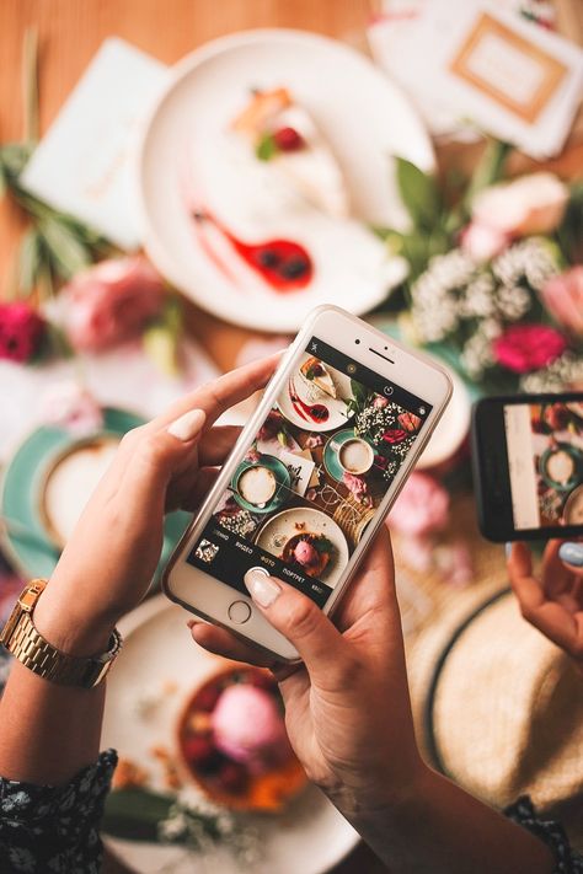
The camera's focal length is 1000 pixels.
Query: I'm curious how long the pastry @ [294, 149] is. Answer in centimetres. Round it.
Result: It's 12 centimetres long.
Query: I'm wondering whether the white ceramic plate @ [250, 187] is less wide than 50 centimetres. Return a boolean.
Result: True
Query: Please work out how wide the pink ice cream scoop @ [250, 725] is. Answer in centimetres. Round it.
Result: About 6 centimetres.
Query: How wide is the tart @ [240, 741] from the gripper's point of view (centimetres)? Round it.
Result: 11 centimetres
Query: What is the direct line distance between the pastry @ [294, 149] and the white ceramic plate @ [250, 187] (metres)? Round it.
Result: Around 0.05 metres, point to point.
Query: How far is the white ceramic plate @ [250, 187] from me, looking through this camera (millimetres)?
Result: Roughly 807 millimetres.
